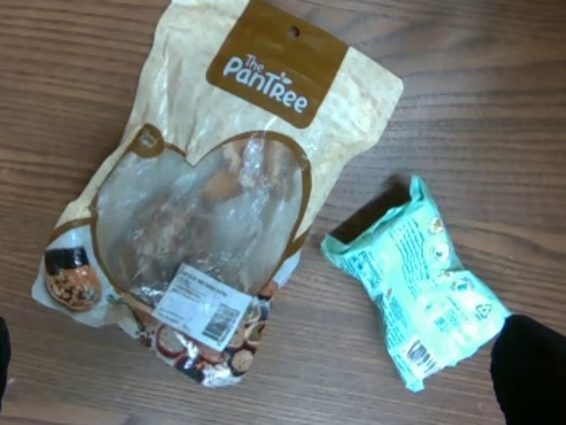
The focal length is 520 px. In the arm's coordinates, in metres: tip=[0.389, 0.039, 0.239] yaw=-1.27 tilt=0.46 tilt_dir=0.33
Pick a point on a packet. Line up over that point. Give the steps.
Packet: at (266, 102)
Going straight down, the gripper lands at: (248, 210)
Gap right in the picture ~ 0.010 m
Gap up in the picture ~ 0.064 m
Picture right, in the arm's axes = (cos(yaw), sin(yaw)) = (cos(-1.27), sin(-1.27)) = (0.296, -0.955)
Picture up, in the arm's axes = (-sin(yaw), cos(yaw)) = (0.955, 0.296)
Move = gap right * picture right + gap up * picture up = 0.010 * (0.296, -0.955) + 0.064 * (0.955, 0.296) = (0.064, 0.009) m
Goal = tip + move = (0.389, 0.039) + (0.064, 0.009) = (0.453, 0.048) m
Length of the move = sqrt(0.064**2 + 0.009**2) = 0.065 m
Lined up to begin with (within 0.02 m)? 0.065 >= 0.02, so no
